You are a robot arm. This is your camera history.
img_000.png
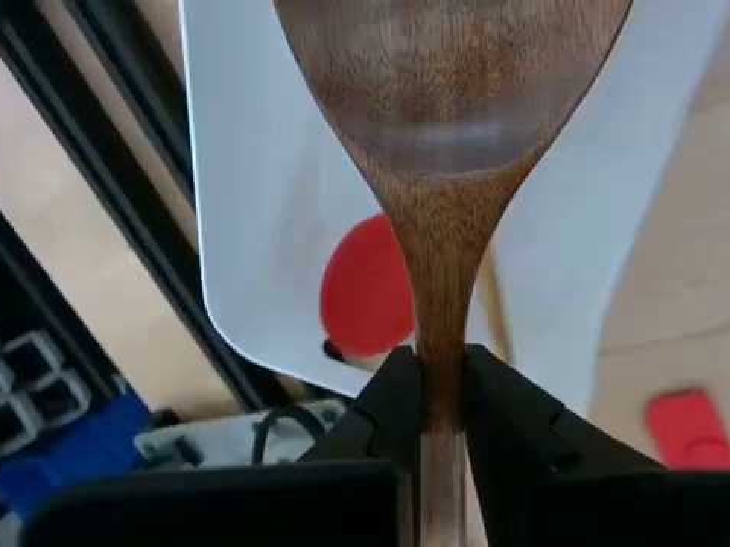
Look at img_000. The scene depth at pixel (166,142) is 25.4 centimeters.
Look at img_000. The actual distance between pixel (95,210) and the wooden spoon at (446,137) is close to 28.6 centimeters.
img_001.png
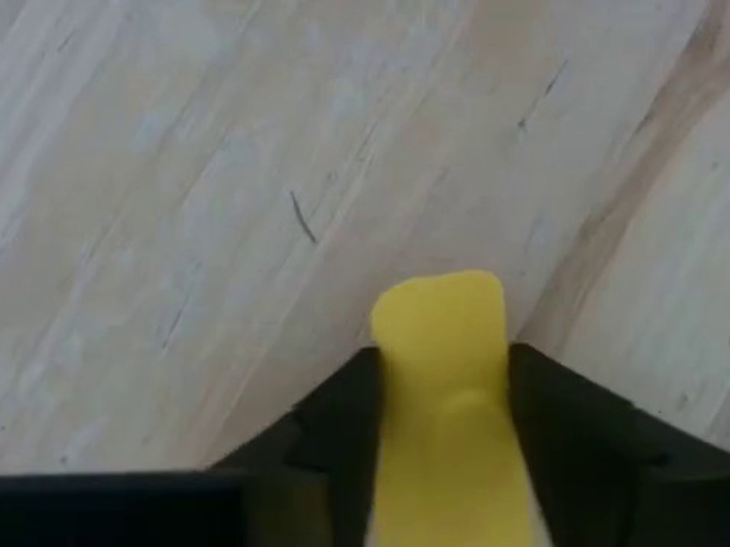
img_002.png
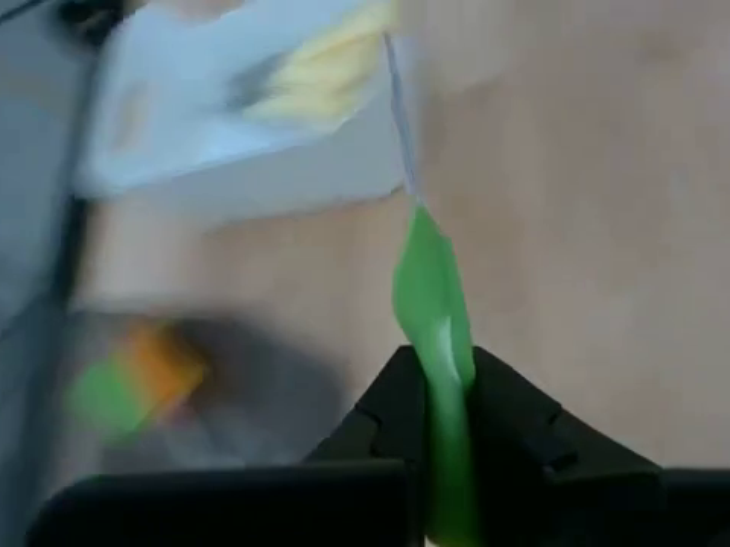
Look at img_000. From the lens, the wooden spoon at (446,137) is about 7.9 centimeters away.
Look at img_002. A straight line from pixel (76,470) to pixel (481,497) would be 34.1 centimeters long.
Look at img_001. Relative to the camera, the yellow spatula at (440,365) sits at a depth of 8.4 centimeters.
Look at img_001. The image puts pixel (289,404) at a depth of 9.1 centimeters.
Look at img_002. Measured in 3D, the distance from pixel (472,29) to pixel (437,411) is 29.4 centimeters.
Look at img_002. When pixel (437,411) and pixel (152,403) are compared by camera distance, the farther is pixel (152,403).
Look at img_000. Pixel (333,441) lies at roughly 6.6 centimeters from the camera.
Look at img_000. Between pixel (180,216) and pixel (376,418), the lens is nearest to pixel (376,418).
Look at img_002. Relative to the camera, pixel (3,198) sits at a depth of 191.6 centimeters.
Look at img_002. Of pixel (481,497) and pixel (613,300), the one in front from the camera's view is pixel (481,497).
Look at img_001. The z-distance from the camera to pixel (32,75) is 9.4 centimeters.
